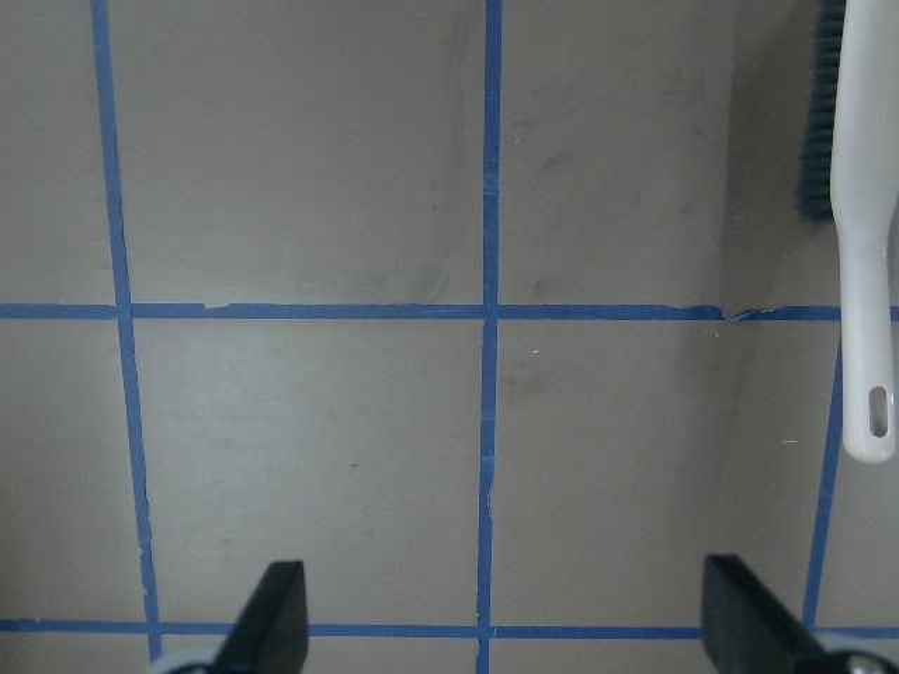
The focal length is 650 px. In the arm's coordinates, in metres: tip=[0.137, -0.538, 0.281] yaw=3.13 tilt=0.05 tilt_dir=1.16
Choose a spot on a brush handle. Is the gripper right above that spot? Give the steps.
Brush handle: pixel (868, 417)
Going straight down, the gripper lands at: (479, 365)
Error right in the picture ≈ 0.212 m
Error up in the picture ≈ -0.018 m
Picture right, in the arm's axes = (cos(yaw), sin(yaw)) = (cos(3.13), sin(3.13)) = (-1.000, 0.012)
Picture up, in the arm's axes = (-sin(yaw), cos(yaw)) = (-0.012, -1.000)
Move = error right × picture right + error up × picture up = 0.212 × (-1.000, 0.012) + (-0.018) × (-0.012, -1.000) = (-0.212, 0.021) m
New position = tip + move = (0.137, -0.538) + (-0.212, 0.021) = (-0.075, -0.517) m
Length of the move = √((-0.212)² + 0.021²) = 0.213 m
Lined up (within 0.02 m)? 0.213 ≥ 0.02, so no
